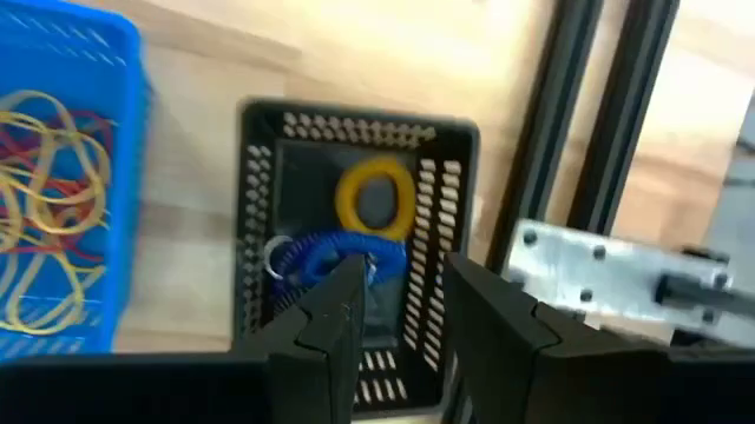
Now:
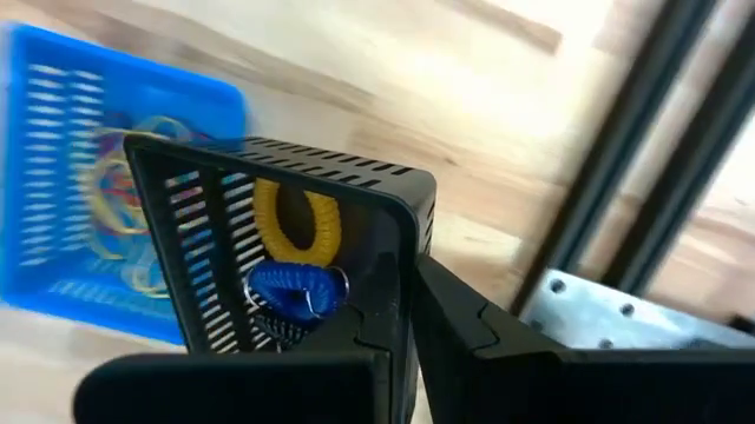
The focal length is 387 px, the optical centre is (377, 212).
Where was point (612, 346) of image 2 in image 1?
[594, 296]
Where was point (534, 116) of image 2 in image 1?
[474, 63]
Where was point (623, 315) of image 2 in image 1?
[596, 259]
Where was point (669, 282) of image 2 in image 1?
[626, 219]
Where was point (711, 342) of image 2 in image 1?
[676, 275]
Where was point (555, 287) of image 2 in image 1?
[529, 239]
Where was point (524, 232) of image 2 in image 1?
[484, 189]
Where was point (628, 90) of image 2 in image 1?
[557, 29]
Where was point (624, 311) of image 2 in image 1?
[597, 255]
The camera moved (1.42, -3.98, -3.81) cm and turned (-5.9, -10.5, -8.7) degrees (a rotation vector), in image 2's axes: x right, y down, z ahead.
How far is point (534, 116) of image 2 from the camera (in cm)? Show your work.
Same point in image 1: (474, 63)
Lens distortion: small
Without the rotation = (474, 63) rotated by (5.9, 10.5, 8.7) degrees = (589, 27)
Disparity in y = 27 - 116 = -89 px
Pixels from centre = 27 - 212 = -185 px
Depth = (focal length * move down - pixels from centre * move ahead) / disparity = (387 * (-3.98) - (-185) * (-3.81)) / (-89) = (-1540.26 - 704.85) / (-89) = -2245.11 / (-89) = 25.2 cm
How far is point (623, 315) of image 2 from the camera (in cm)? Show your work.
Same point in image 1: (596, 259)
Lens distortion: small
Without the rotation = (596, 259) rotated by (5.9, 10.5, 8.7) degrees = (690, 265)
Disparity in x = 690 - 623 = 67 px
Pixels from centre = 690 - 377 = 313 px
Depth = (focal length * move right - pixels from centre * move ahead) / disparity = (387 * 1.42 - 313 * (-3.81)) / 67 = (549.54 - (-1192.53)) / 67 = 1742.07 / 67 = 26.0 cm
